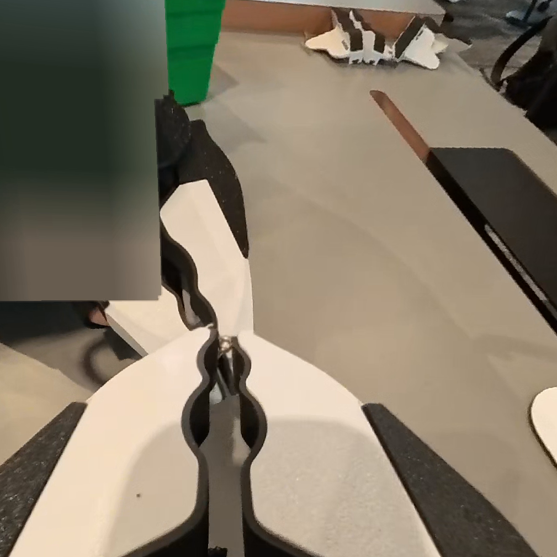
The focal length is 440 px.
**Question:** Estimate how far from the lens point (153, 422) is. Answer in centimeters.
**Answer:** I'd estimate 8.3 cm.

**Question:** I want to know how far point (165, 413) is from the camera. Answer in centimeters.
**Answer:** That's 8.6 cm.

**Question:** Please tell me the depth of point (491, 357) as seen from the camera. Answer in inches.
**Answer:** Around 12.0 in.

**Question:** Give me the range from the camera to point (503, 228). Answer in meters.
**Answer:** It's 0.422 m away.

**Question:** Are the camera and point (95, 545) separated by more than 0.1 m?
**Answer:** no

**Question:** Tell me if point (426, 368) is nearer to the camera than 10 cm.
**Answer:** no

